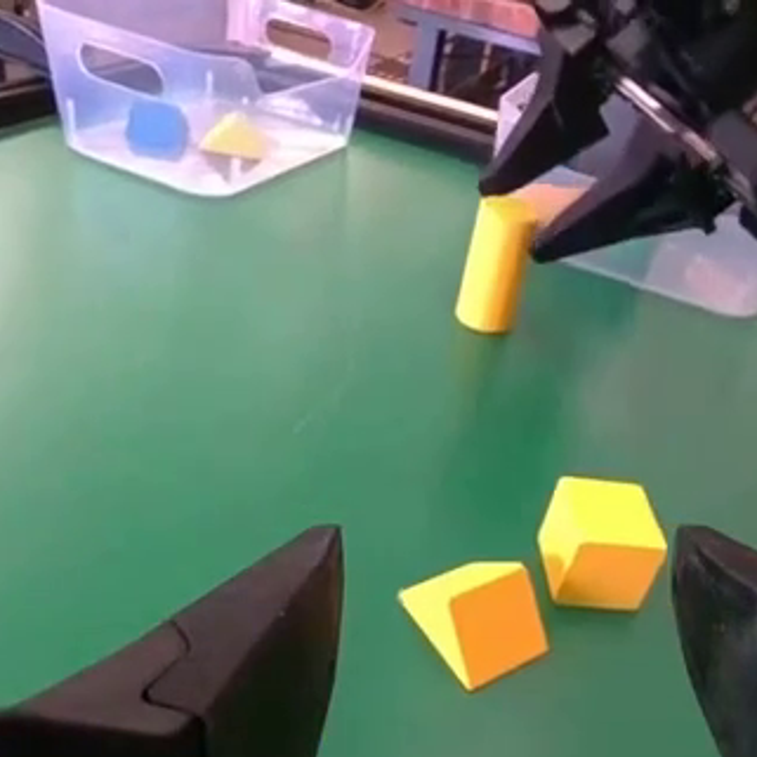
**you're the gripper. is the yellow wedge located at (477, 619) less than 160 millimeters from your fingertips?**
Yes.

